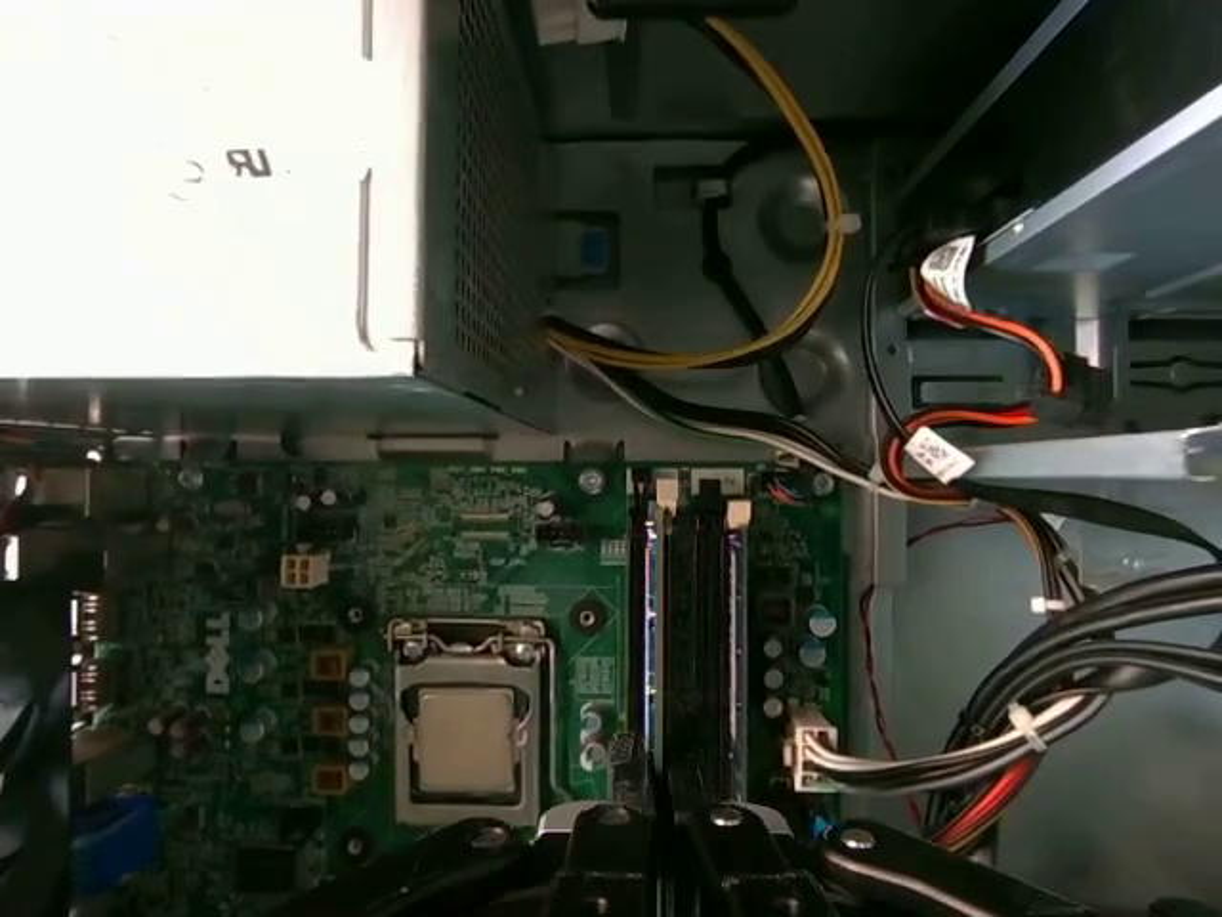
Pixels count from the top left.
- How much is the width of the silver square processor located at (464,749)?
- 1.2 inches.
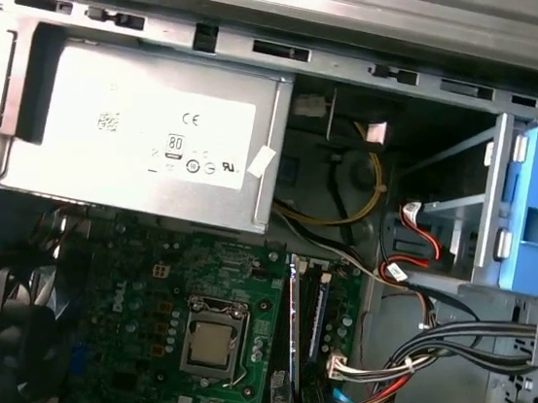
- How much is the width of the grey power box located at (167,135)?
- 3.1 inches.
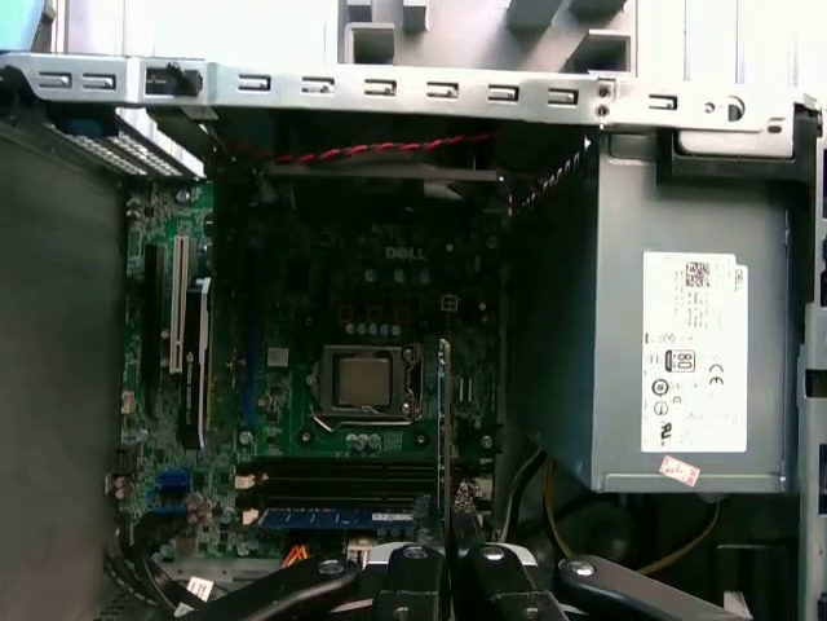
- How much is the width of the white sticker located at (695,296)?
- 1.7 inches.
